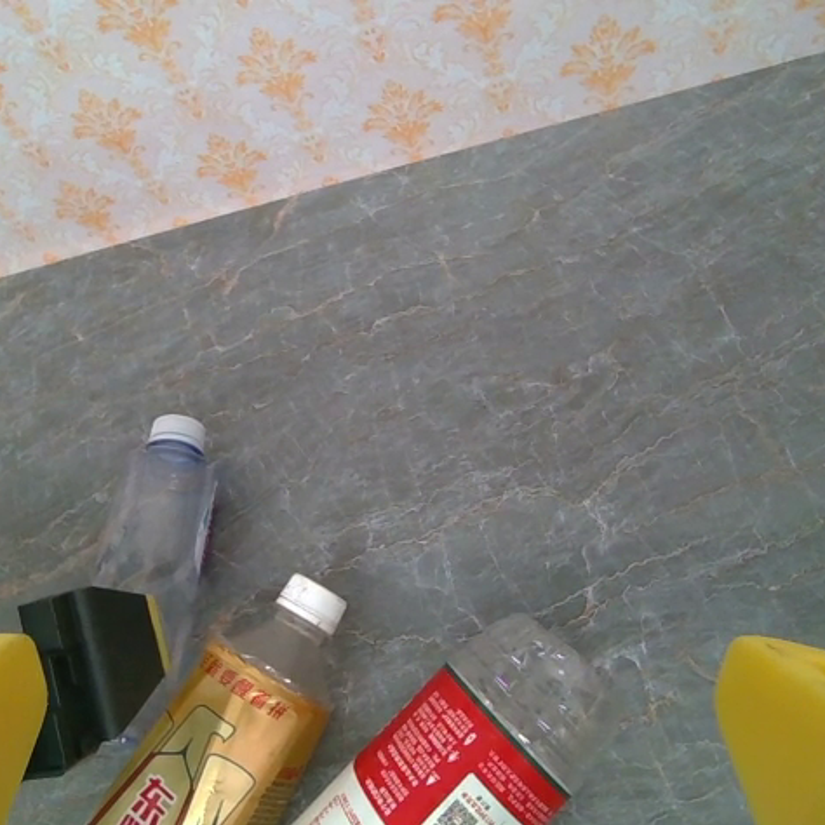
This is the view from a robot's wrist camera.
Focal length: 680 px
sideways offset of the white cap at (307, 599) from fingertips (centimetres): 3.2 left
forward reach from the gripper tips to the white cap at (307, 599) (centimetres): 17.2
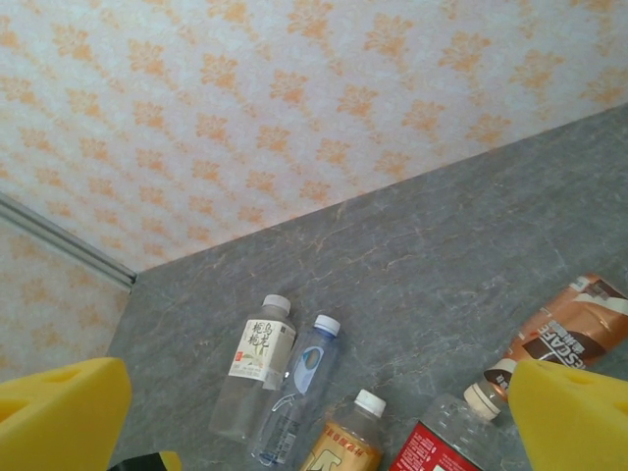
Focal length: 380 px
sideways offset of the bottle at (262, 353) from fingertips (centimetres): 7.3 left
forward reach from the gripper tips to the bottle at (262, 353) (centimetres): 31.3
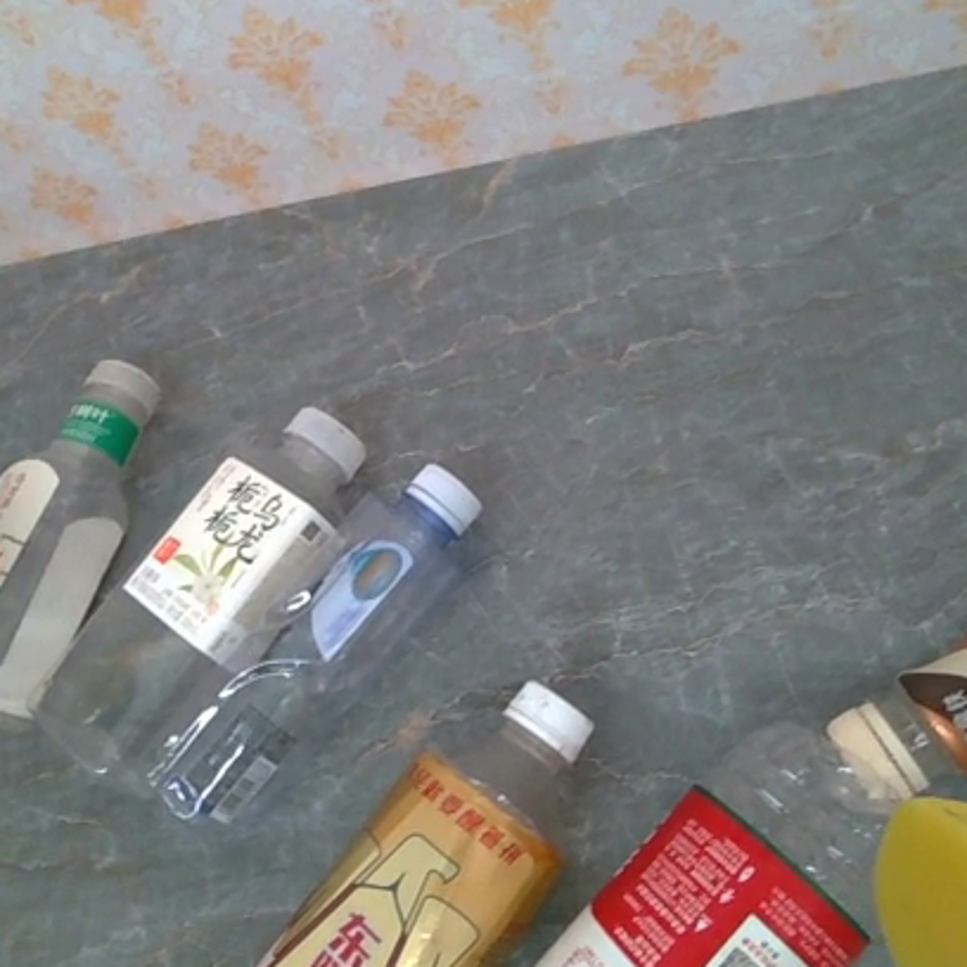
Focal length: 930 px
sideways offset of the white-labelled bottle at (254, 536) from fingertips (centimetres): 7.3 left
forward reach from the gripper tips to the white-labelled bottle at (254, 536) (centimetres): 30.1
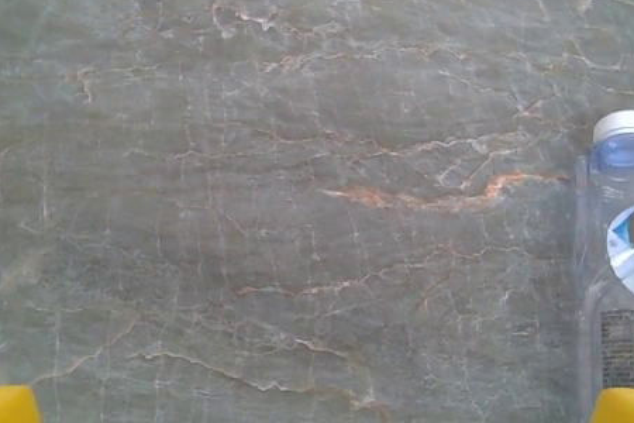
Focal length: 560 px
sideways offset of the white cap from fingertips (centimetres): 16.9 right
forward reach from the gripper tips to the white cap (centimetres): 22.4
